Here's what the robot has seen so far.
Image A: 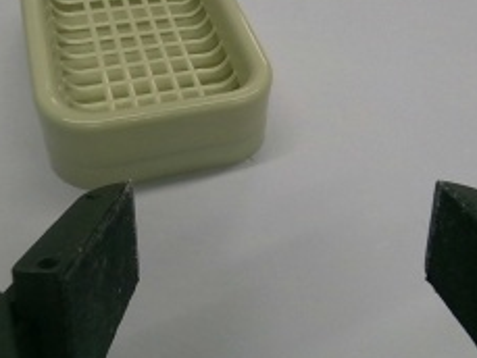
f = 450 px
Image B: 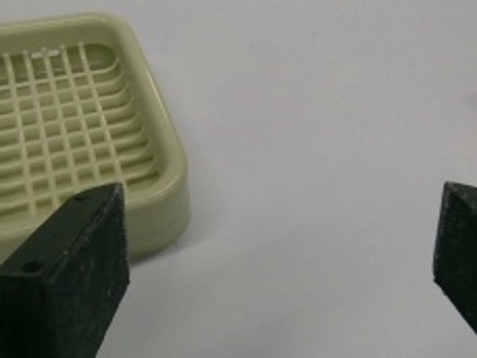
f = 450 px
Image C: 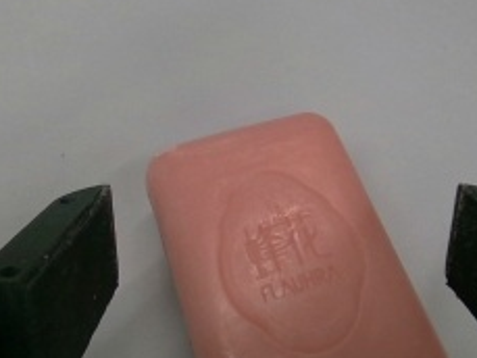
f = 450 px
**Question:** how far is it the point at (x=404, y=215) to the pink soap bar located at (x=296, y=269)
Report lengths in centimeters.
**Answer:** 5.5 centimetres.

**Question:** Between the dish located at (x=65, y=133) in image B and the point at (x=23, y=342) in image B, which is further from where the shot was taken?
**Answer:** The dish located at (x=65, y=133) in image B.

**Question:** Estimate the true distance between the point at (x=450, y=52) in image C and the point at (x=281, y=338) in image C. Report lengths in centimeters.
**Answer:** 13.2 centimetres.

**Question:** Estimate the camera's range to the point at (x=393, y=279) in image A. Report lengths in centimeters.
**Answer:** 15.7 centimetres.

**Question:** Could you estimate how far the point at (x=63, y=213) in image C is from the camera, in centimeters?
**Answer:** 8.3 centimetres.

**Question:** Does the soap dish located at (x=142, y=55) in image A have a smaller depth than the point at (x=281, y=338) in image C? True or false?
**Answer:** False.

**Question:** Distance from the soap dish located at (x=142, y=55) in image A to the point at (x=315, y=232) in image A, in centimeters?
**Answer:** 10.1 centimetres.

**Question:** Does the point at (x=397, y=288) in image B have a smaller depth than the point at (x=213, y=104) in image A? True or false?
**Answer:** False.

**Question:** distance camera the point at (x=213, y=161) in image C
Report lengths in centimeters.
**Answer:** 11.3 centimetres.

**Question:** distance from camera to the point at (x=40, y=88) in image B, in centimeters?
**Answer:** 21.3 centimetres.

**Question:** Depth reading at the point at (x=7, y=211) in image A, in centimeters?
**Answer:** 15.6 centimetres.

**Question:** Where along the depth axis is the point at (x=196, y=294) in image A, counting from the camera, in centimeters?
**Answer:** 14.6 centimetres.

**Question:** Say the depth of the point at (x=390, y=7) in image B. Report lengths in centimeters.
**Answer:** 32.1 centimetres.

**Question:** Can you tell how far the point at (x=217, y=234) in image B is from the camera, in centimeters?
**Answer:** 18.9 centimetres.

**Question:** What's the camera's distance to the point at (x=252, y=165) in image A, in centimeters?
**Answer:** 18.0 centimetres.

